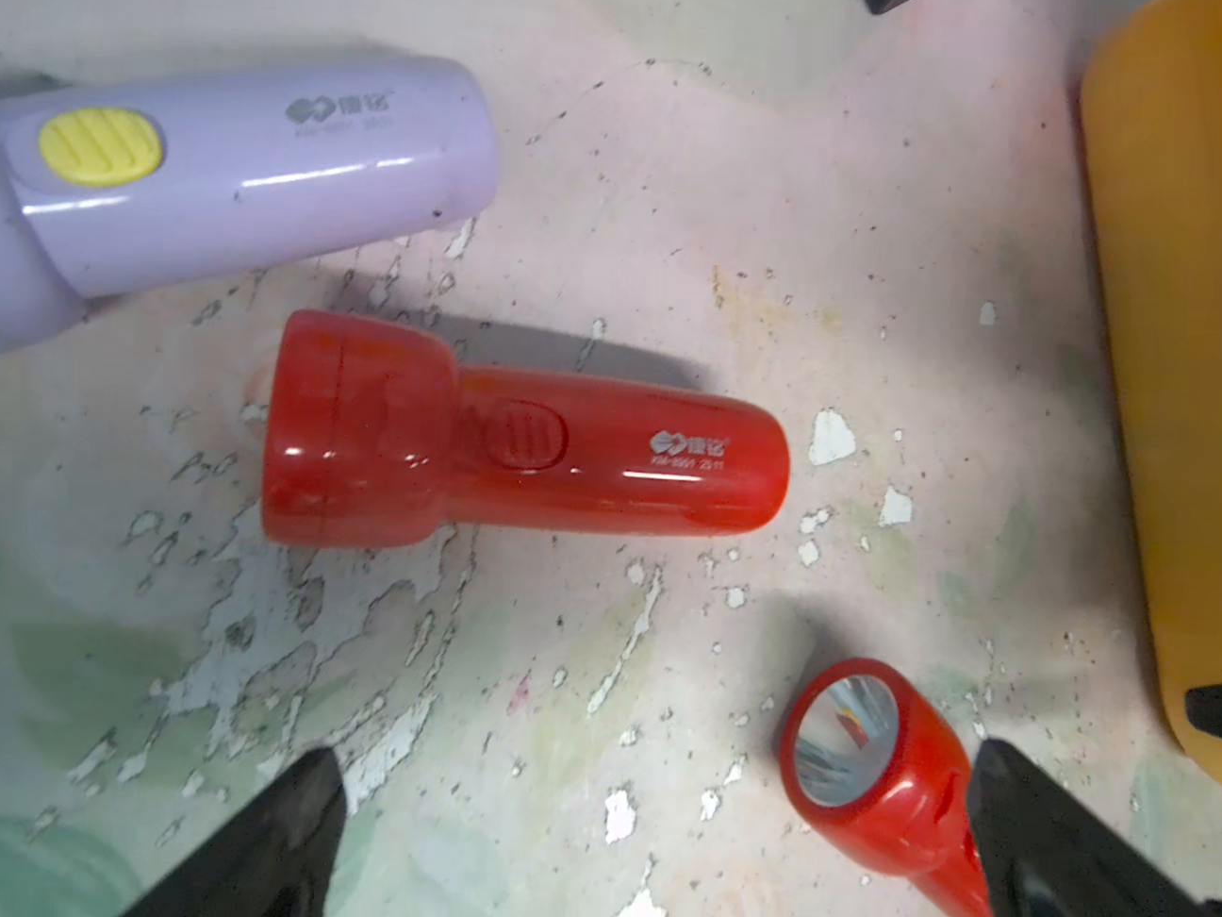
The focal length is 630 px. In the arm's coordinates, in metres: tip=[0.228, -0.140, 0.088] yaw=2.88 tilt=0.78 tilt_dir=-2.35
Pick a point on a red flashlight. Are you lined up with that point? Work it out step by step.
Red flashlight: at (874, 762)
Going straight down, the gripper lands at: (520, 655)
Error right in the picture ≈ 0.086 m
Error up in the picture ≈ -0.027 m
Picture right, in the arm's axes = (cos(yaw), sin(yaw)) = (cos(2.88), sin(2.88)) = (-0.966, 0.259)
Picture up, in the arm's axes = (-sin(yaw), cos(yaw)) = (-0.259, -0.966)
Move = error right × picture right + error up × picture up = 0.086 × (-0.966, 0.259) + (-0.027) × (-0.259, -0.966) = (-0.076, 0.048) m
Target = tip + move = (0.228, -0.140) + (-0.076, 0.048) = (0.152, -0.092) m
Length of the move = √((-0.076)² + 0.048²) = 0.090 m
Lined up (within 0.02 m)? 0.090 ≥ 0.02, so no
